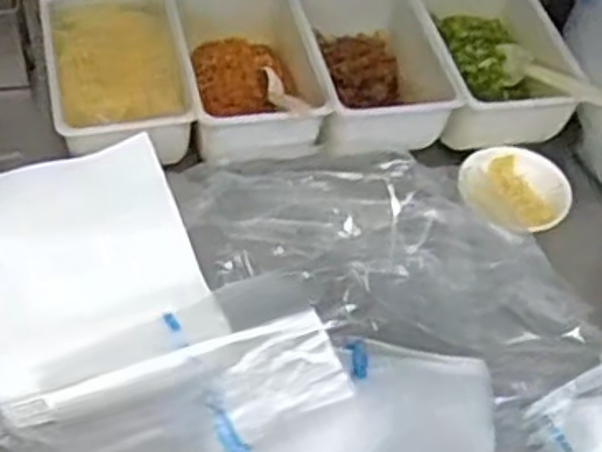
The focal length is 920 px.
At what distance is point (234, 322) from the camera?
510 millimetres

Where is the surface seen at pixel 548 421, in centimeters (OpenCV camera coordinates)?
(13.8, 10.9, 51.7)

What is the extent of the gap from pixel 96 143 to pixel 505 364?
0.286 meters

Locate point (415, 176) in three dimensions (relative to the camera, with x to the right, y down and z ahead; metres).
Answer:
(0.074, -0.032, 0.612)

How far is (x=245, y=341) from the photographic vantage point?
19.71 inches

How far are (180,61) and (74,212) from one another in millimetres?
124

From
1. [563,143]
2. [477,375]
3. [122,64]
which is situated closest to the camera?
[477,375]

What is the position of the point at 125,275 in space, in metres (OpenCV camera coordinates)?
(-0.102, 0.029, 0.533)

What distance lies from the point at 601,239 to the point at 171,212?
1.006ft

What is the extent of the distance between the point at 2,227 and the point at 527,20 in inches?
15.65

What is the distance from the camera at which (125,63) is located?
0.602 metres

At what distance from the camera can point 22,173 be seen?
546mm

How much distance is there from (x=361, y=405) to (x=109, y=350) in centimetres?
14.0

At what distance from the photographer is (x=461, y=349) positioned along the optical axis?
56.1 cm

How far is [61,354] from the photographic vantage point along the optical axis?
49.1 cm

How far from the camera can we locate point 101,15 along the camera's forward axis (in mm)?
627

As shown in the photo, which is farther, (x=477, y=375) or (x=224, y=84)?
(x=224, y=84)

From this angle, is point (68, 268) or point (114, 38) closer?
point (68, 268)

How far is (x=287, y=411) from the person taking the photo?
0.502 meters

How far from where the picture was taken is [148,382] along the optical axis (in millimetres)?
489

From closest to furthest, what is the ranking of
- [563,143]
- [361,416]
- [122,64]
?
[361,416] → [122,64] → [563,143]

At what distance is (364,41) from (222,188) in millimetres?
172
